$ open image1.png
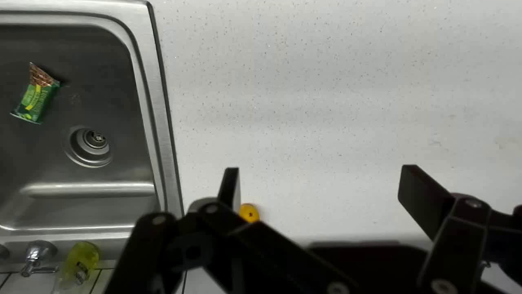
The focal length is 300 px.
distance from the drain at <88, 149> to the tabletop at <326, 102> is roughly 56.8 centimetres
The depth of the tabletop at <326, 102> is 54.0 centimetres.
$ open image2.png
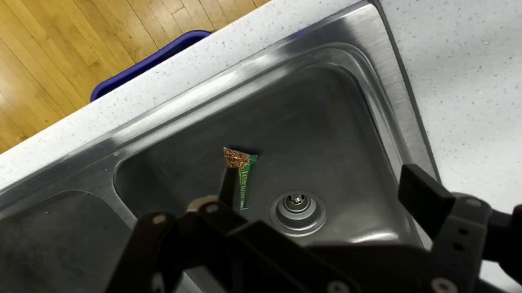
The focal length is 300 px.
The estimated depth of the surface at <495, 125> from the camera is 35.9 centimetres.
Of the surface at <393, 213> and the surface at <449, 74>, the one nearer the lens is the surface at <449, 74>.
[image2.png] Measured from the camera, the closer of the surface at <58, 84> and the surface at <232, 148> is the surface at <232, 148>.
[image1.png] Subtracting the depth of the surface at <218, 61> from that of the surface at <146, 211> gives 21.6 centimetres.
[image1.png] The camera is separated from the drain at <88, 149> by 71.4 centimetres.
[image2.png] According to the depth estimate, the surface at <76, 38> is 116.4 centimetres from the camera.
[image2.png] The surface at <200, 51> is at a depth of 33.1 centimetres.
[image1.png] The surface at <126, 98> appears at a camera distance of 64.0 centimetres.
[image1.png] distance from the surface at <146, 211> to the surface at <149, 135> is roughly 24.5 centimetres
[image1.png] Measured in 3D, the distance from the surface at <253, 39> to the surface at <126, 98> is 33.2 centimetres.
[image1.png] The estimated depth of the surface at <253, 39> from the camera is 47.4 centimetres.
